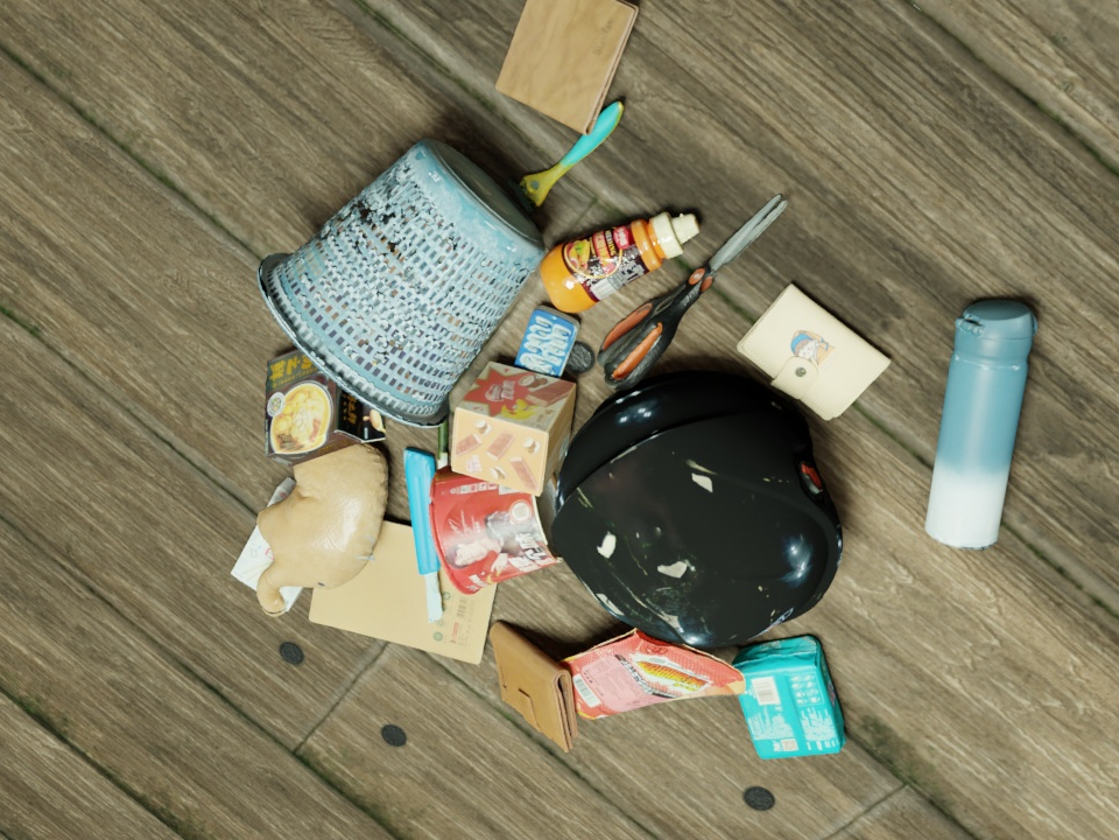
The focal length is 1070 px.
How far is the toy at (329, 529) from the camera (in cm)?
116.8
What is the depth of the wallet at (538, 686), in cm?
119.2
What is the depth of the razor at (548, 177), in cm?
97.6
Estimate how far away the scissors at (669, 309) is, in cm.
98.4
